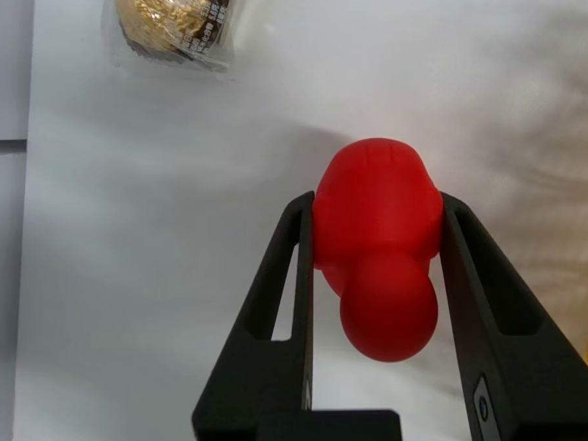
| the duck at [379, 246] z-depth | 3.9 in |
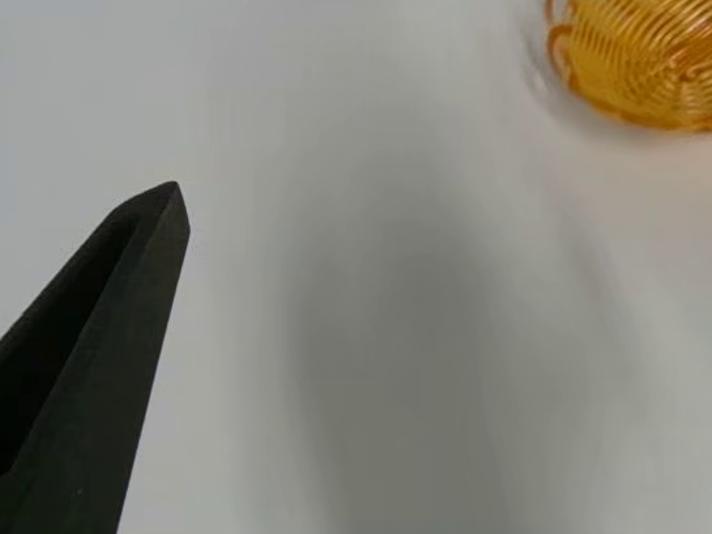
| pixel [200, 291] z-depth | 15.8 in |
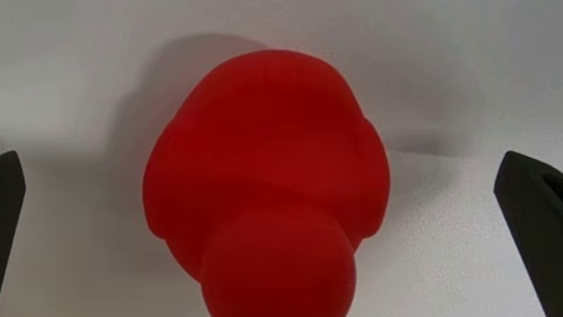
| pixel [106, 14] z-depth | 4.7 in |
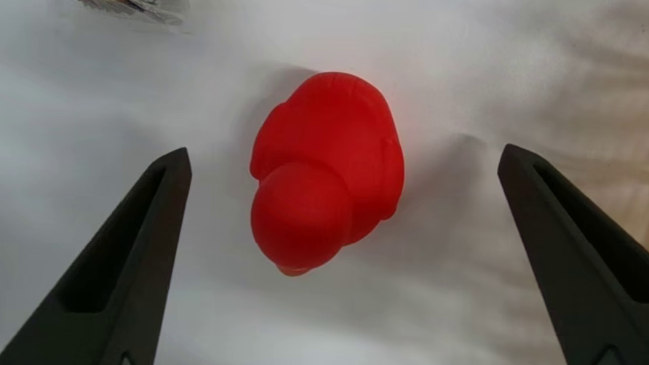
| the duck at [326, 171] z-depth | 4.5 in |
